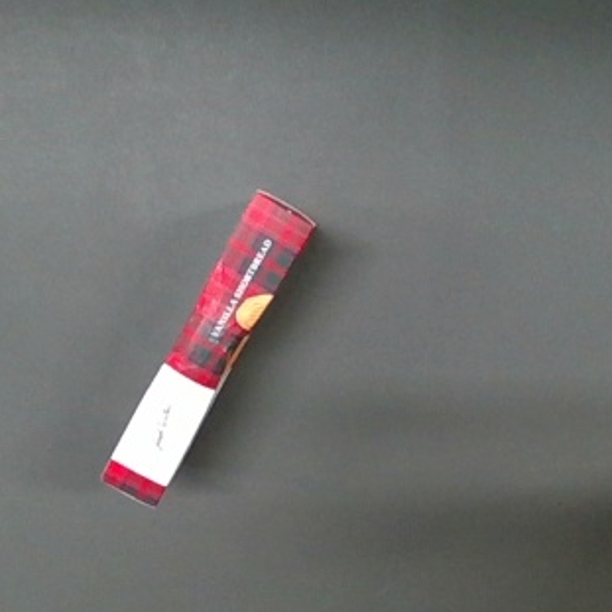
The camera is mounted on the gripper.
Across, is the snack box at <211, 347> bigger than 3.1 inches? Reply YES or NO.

NO

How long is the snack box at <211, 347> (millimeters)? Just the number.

215

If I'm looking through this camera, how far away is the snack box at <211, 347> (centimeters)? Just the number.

47.1

